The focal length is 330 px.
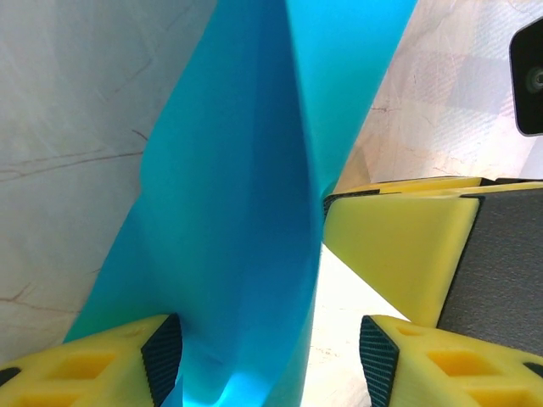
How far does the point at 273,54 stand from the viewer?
0.08m

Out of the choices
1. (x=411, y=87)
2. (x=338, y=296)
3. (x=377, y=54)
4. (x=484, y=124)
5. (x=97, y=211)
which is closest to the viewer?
(x=97, y=211)

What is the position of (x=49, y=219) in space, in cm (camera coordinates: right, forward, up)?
(-4.0, 6.1, -0.3)

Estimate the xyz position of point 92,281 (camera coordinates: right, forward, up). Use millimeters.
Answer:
(-37, 71, -17)

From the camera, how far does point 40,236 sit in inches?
2.38

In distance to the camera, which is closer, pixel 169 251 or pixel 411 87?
pixel 169 251

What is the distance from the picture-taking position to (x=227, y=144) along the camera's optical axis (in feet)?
0.26

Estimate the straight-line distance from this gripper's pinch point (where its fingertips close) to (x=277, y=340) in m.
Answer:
0.03

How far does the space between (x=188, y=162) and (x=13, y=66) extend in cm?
3.4

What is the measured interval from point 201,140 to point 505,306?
0.265 feet

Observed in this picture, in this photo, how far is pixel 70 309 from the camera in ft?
0.23

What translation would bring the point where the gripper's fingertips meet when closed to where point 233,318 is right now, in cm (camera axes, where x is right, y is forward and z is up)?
(-1.1, 1.0, 0.0)

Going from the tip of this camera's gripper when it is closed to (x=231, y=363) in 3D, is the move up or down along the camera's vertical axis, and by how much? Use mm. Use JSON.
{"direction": "down", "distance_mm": 18}

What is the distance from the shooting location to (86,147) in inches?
2.38

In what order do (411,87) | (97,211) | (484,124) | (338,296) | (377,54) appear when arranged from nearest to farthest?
(97,211) → (377,54) → (411,87) → (338,296) → (484,124)

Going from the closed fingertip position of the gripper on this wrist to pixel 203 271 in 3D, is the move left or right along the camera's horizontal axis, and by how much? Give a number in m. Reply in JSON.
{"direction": "left", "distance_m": 0.018}

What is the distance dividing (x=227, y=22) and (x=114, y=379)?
0.07 m

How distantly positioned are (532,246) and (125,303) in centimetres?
9.6

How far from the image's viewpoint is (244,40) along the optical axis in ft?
0.24

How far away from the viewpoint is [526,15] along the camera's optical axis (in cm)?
21.6

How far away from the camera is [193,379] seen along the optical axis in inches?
4.04

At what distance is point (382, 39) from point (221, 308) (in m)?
0.10

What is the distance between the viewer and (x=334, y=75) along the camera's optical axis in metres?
0.10

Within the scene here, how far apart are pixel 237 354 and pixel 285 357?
28 mm

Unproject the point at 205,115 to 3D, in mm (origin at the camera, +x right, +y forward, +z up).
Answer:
(-13, 73, 20)

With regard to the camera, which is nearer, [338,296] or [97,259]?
[97,259]

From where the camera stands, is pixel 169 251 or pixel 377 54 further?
pixel 377 54
